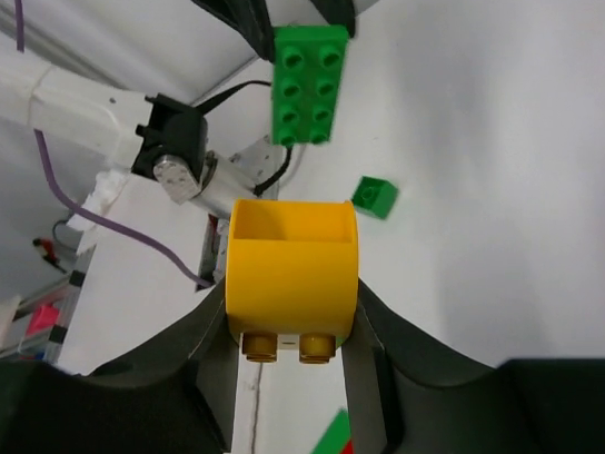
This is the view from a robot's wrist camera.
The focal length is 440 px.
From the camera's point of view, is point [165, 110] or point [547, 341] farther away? point [165, 110]
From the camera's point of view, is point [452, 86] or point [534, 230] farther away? point [452, 86]
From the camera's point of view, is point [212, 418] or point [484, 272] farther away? point [484, 272]
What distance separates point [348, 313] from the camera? 0.103 metres
